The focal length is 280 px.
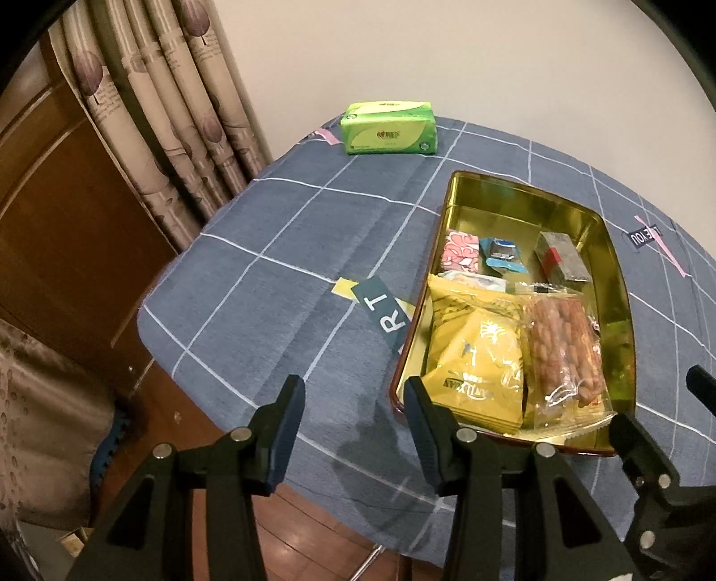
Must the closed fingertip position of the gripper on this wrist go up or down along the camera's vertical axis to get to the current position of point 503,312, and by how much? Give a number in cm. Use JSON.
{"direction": "up", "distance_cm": 3.2}

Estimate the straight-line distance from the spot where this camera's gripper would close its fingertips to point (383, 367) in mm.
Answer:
72

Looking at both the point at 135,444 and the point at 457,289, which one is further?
the point at 135,444

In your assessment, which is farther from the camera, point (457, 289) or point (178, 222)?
point (178, 222)

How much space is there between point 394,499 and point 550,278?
8.92 inches

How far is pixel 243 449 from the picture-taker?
6.7 centimetres

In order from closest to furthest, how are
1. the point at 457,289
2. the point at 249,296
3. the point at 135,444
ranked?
the point at 457,289
the point at 249,296
the point at 135,444

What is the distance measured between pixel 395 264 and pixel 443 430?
18.7cm

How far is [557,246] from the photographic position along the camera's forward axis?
200mm

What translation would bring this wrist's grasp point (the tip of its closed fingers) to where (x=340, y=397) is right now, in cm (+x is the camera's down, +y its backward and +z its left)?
(2.9, -6.0, 0.9)

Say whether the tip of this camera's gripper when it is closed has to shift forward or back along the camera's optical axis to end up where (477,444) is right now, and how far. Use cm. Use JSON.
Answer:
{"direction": "back", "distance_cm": 6.3}

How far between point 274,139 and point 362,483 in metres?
0.871

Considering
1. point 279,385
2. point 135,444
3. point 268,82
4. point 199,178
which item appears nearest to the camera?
point 279,385

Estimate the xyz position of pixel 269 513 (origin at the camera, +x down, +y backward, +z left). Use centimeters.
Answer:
(55.0, -55.9, 22.4)

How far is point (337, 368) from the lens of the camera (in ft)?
0.663

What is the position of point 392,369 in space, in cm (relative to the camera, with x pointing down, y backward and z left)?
(4.5, -19.6, -2.8)

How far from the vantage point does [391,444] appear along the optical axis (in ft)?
0.550

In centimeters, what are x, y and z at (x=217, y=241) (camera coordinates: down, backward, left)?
(-8.5, -31.0, 17.2)

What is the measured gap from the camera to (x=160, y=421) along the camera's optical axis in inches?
28.50

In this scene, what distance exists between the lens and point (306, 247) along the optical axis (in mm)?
276

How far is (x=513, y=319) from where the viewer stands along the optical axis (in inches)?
6.17

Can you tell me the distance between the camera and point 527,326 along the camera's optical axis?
0.491 feet

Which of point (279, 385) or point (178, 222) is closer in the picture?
point (279, 385)

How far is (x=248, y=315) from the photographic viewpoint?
0.242 meters

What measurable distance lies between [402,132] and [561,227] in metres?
0.243

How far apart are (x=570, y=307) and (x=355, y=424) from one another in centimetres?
16.7

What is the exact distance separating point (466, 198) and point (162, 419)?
3.430 ft
